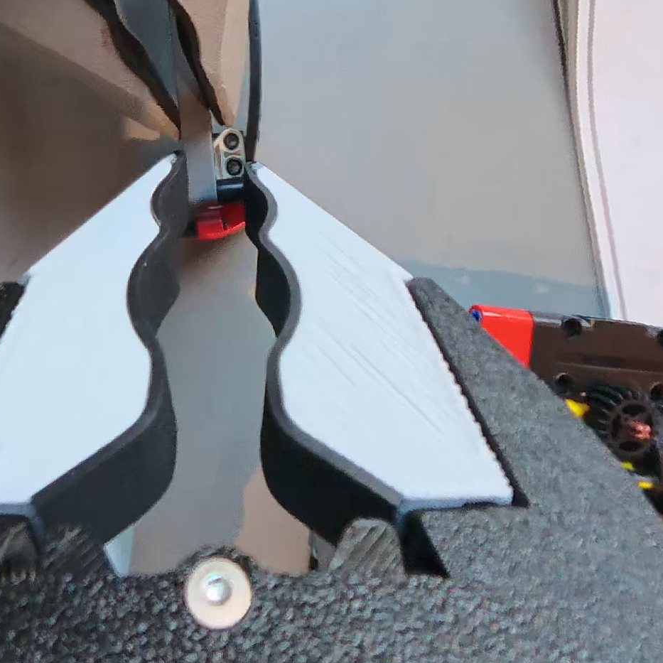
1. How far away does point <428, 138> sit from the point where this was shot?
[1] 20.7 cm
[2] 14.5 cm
1
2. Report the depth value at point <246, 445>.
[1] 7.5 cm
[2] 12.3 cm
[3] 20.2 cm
3
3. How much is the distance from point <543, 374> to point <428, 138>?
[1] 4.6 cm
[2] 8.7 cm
2
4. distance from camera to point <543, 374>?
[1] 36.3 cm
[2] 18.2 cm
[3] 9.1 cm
2
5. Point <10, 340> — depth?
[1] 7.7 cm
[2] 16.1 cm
1
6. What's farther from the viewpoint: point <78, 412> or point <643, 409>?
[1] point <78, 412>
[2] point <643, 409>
2
